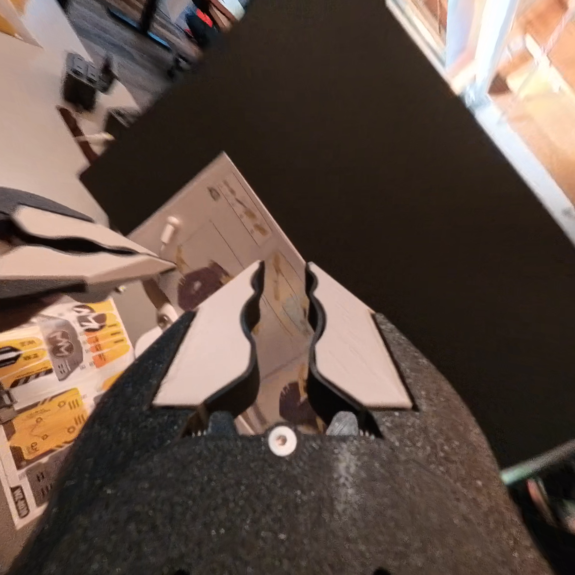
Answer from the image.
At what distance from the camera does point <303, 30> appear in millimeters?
approximately 188 mm
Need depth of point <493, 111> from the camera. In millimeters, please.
approximately 4548 mm
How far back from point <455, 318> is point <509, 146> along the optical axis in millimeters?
approximately 4191 mm
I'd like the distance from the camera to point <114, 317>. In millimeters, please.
approximately 320 mm
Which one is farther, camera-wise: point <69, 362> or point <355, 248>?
point <69, 362>
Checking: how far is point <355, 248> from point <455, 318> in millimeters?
approximately 95 mm
